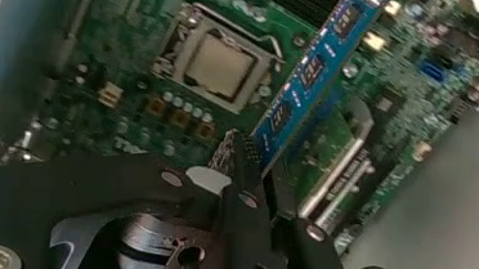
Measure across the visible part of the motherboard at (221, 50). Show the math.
Actual size ~ 25.2 cm
Opposite edges: (85, 11), (458, 119)
Size in the image = sqrt((458 - 85)**2 + (119 - 11)**2) = 388 px
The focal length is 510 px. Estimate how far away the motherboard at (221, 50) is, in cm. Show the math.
Depth = focal length * actual size / size in the image = 510 * 25.2 / 388 = 33.1 cm
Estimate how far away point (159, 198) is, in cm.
11.1
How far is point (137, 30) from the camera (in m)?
0.33
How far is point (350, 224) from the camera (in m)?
0.39
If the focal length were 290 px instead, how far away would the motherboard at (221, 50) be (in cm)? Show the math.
Depth = focal length * actual size / size in the image = 290 * 25.2 / 388 = 18.8 cm
